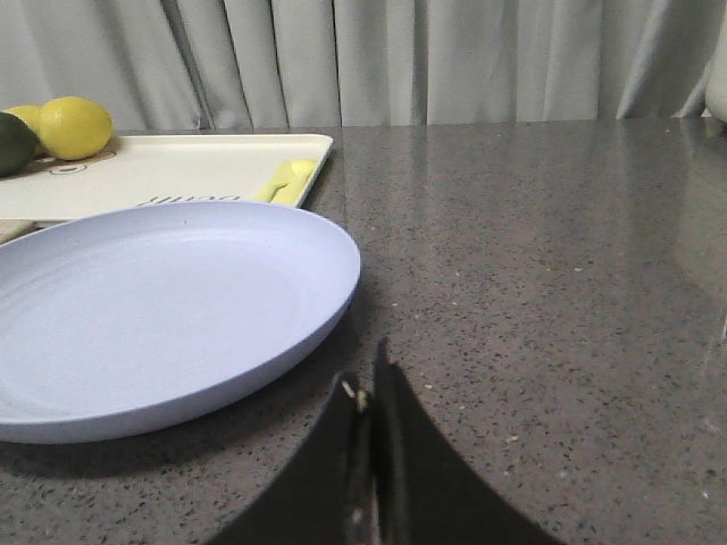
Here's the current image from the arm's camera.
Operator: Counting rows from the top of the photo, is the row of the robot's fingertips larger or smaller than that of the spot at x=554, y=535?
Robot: The row number is smaller for the robot's fingertips.
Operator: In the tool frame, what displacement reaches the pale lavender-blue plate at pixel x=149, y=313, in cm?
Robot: In the gripper's own frame, the offset from the fingertips to the pale lavender-blue plate at pixel x=149, y=313 is 12.1 cm left, 6.7 cm down and 18.3 cm forward.
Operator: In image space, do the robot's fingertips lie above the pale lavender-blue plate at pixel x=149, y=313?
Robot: No.
